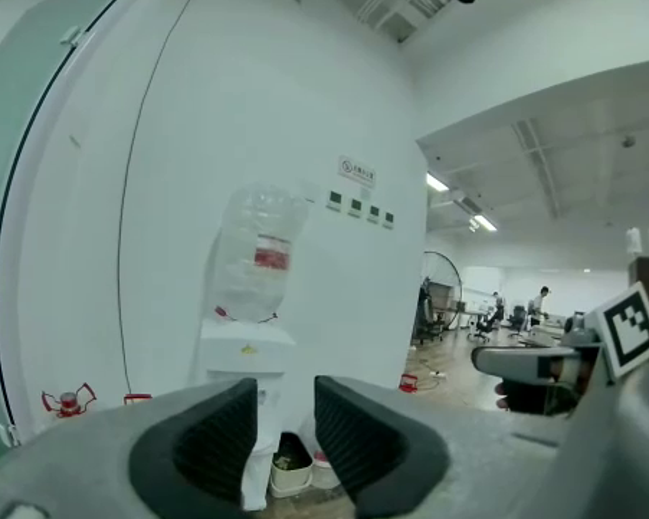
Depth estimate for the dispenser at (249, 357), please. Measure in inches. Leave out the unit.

23.0

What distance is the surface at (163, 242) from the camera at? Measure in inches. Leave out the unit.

27.3

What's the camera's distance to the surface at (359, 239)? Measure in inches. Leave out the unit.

47.8

